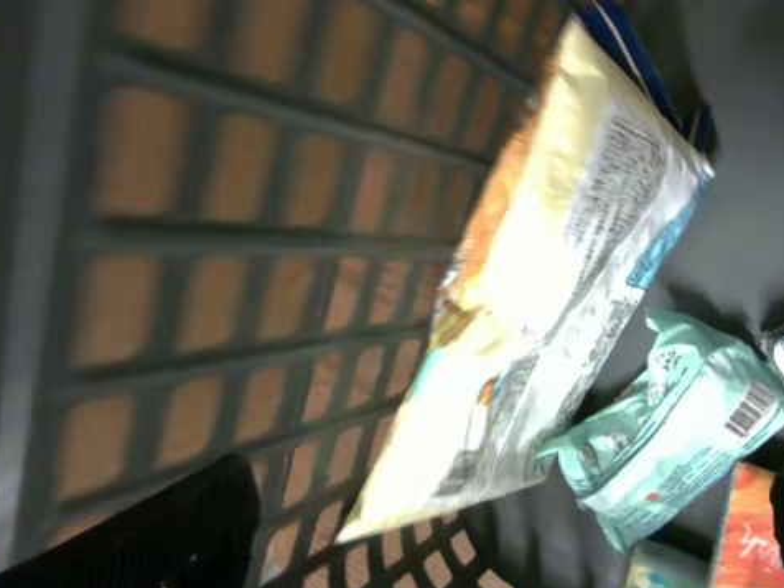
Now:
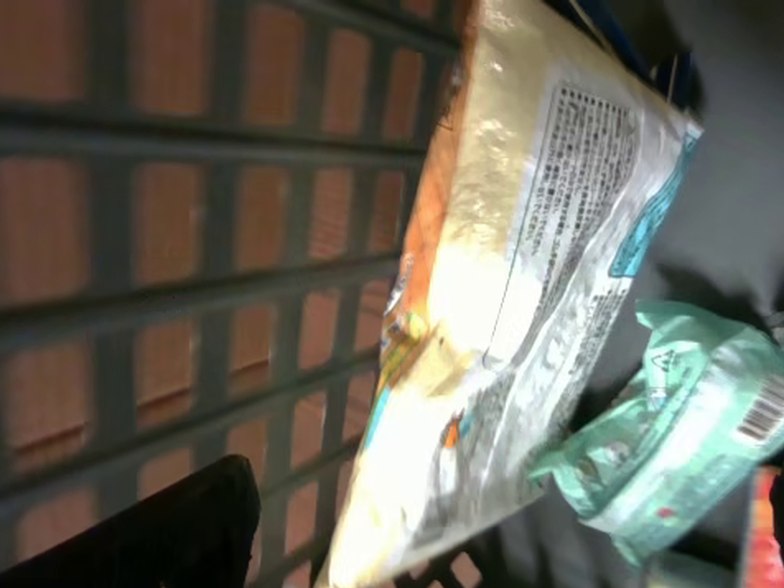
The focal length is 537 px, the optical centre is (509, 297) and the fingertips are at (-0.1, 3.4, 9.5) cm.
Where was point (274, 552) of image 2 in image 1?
[317, 483]
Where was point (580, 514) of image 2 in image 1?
[577, 494]
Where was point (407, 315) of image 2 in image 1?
[461, 290]
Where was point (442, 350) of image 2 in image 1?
[489, 320]
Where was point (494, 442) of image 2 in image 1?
[514, 414]
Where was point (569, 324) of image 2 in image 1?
[589, 319]
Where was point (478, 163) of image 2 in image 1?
[542, 170]
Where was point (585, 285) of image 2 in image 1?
[606, 287]
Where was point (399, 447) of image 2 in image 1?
[442, 396]
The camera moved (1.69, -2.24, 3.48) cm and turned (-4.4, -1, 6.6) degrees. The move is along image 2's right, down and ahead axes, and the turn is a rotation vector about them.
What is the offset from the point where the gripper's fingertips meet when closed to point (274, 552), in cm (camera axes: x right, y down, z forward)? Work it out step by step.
In image 1: (317, 483)
Lens distortion: small
Without the rotation = (317, 483) rotated by (4.4, 1, -6.6) degrees = (352, 457)
Disparity in y = 457 - 552 = -95 px
Pixels from centre = 457 - 297 = 160 px
Depth = (focal length × move down - pixels from centre × move ahead) / disparity = (537 × (-2.24) - 160 × 3.48) / (-95) = (-1202.88 - 556.8) / (-95) = -1759.68 / (-95) = 18.5 cm
Right of the camera ≈ -8.2 cm
Down from the camera ≈ 8.9 cm
From the fingertips = (right, down, depth) - fingertips = (-8.2, 8.9, 18.5) - (-0.1, 3.4, 9.5) = (-8.1, 5.5, 9.0) cm
Between the fingers? no
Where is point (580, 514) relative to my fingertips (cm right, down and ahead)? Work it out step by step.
In image 1: (577, 494)
Lens distortion: small
Without the rotation = (577, 494) rotated by (4.4, 1, -6.6) degrees = (604, 440)
Disparity in y = 440 - 514 = -74 px
Pixels from centre = 440 - 297 = 143 px
Depth = (focal length × move down - pixels from centre × move ahead) / disparity = (537 × (-2.24) - 143 × 3.48) / (-74) = (-1202.88 - 497.64) / (-74) = -1700.52 / (-74) = 23.0 cm
Right of the camera = (x - centre x) × depth / focal length = (580 - 509) × 23.0 / 537 = 3.0 cm
Down from the camera = (y - centre y) × depth / focal length = (514 - 297) × 23.0 / 537 = 9.3 cm
From the fingertips = (right, down, depth) - fingertips = (3.0, 9.3, 23.0) - (-0.1, 3.4, 9.5) = (3.1, 5.9, 13.5) cm
Between the fingers? no
